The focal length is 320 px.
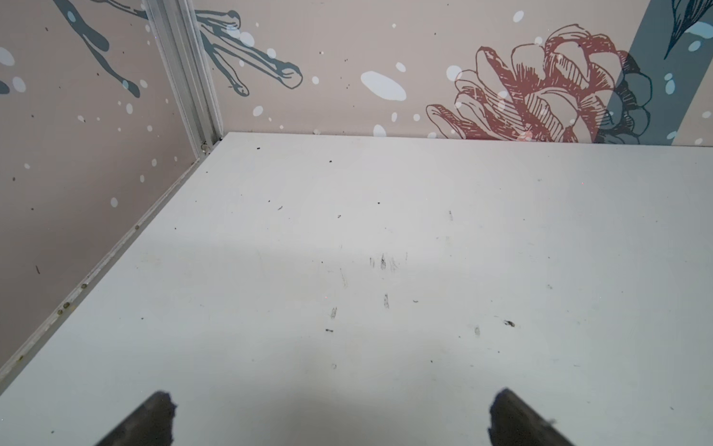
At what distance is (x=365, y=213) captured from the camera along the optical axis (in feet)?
1.050

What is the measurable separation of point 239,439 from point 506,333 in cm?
17.8

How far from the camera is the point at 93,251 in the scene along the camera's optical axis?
0.325 meters

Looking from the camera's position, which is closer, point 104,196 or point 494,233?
point 494,233

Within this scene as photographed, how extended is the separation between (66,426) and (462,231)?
310mm

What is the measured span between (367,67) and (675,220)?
351mm

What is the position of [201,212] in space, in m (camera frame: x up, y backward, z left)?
(0.010, -0.320, 0.161)

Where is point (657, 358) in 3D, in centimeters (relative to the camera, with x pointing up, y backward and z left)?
(-7.8, -21.6, -18.4)

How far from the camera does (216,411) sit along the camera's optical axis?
185 mm

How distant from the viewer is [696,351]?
0.719 feet

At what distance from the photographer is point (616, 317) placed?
237mm

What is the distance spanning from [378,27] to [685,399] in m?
0.412

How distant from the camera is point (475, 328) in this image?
0.752ft

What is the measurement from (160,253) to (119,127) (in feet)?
0.579

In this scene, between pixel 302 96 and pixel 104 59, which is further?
pixel 302 96

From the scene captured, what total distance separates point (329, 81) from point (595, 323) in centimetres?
38.3

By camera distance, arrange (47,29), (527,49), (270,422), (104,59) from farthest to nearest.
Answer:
(527,49)
(104,59)
(47,29)
(270,422)

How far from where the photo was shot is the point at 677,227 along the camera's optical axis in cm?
30.3

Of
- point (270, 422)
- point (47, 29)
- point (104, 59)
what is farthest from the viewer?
point (104, 59)

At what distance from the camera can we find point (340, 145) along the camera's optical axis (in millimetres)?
422

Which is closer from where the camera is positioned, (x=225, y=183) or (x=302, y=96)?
(x=225, y=183)

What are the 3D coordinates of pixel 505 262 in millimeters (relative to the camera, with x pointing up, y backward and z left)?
(-30, -273, -119)

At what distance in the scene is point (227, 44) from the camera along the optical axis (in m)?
0.430
